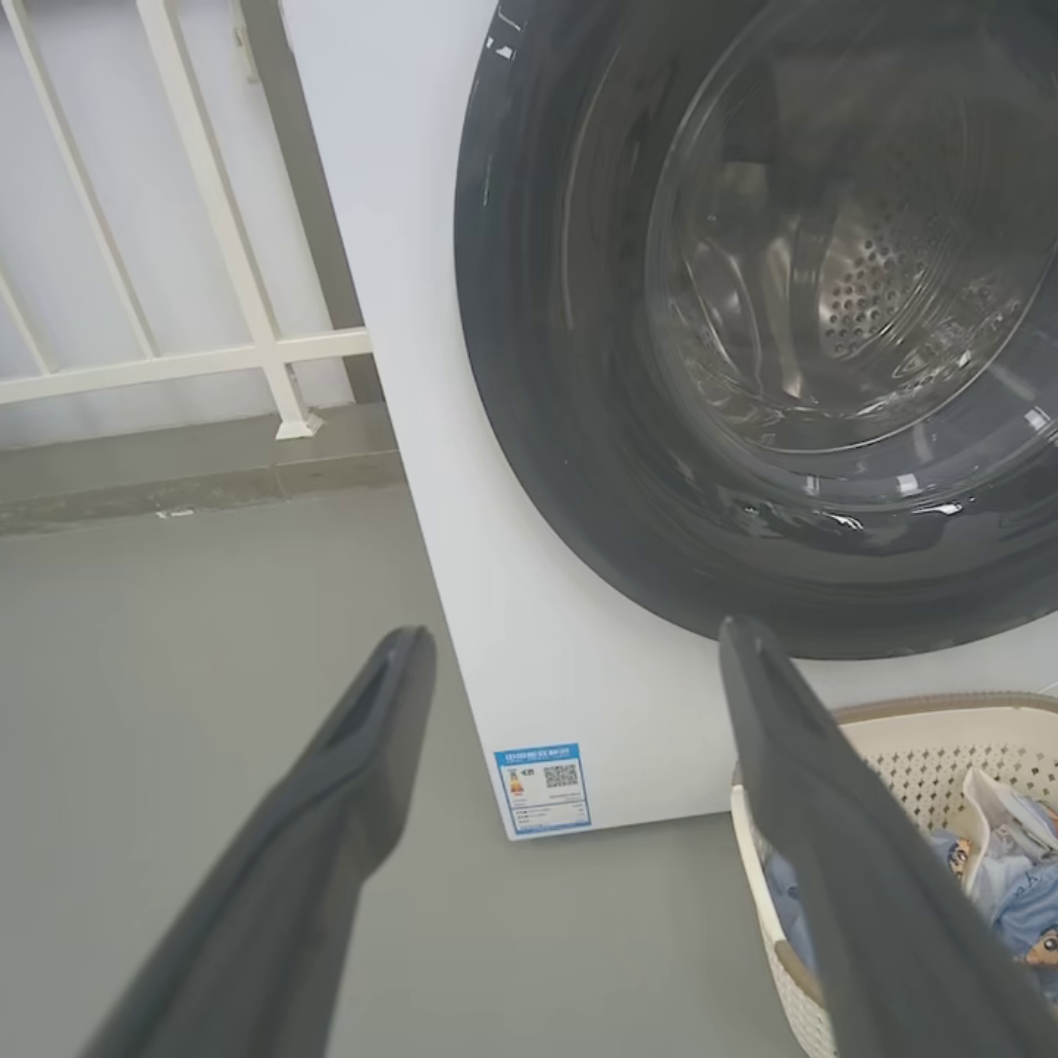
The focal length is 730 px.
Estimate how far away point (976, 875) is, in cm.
48.6
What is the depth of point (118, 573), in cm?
101.8
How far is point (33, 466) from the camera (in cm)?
113.5
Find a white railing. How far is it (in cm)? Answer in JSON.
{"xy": [268, 354], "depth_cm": 103.0}
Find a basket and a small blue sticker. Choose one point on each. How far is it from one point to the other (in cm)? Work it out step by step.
Basket: at (1045, 747), depth ≈ 54.0 cm
Small blue sticker: at (542, 773), depth ≈ 56.5 cm
Gap in the image plane ≈ 38.0 cm
Depth gap = 56.5 - 54.0 = 2.5 cm
Distance = sqrt(gap in the image plane^2 + depth gap^2) = sqrt(38.0^2 + 2.5^2) = 38.1 cm
